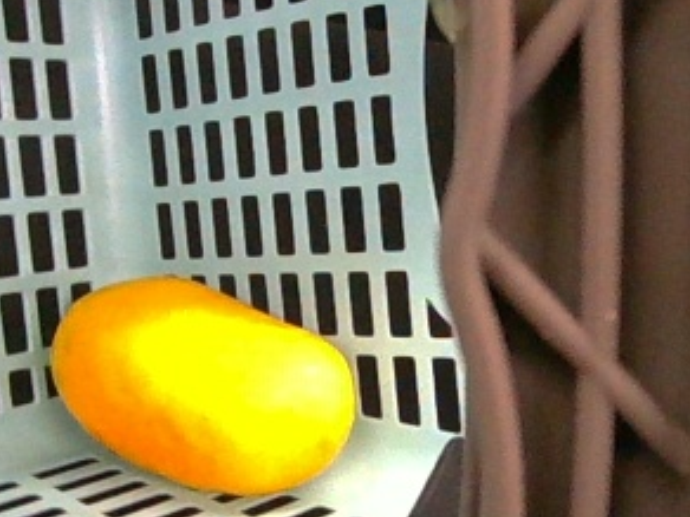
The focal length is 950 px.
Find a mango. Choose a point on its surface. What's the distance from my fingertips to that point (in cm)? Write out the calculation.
Where the fingertips would meet: pixel (502, 454), depth ≈ 10.2 cm
Mango: pixel (206, 388), depth ≈ 28.2 cm
Forward = object depth − fingertip depth = 28.2 − 10.2 = 18.0 cm
Right of the fingertips ≈ -7.0 cm
Down from the fingertips ≈ 1.3 cm
Distance = √(forward² + right² + down²) = √(18.0² + (-7.0)² + 1.3²) = 19.4 cm
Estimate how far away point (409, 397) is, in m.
0.304
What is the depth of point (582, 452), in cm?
6.4
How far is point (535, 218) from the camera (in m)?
0.068
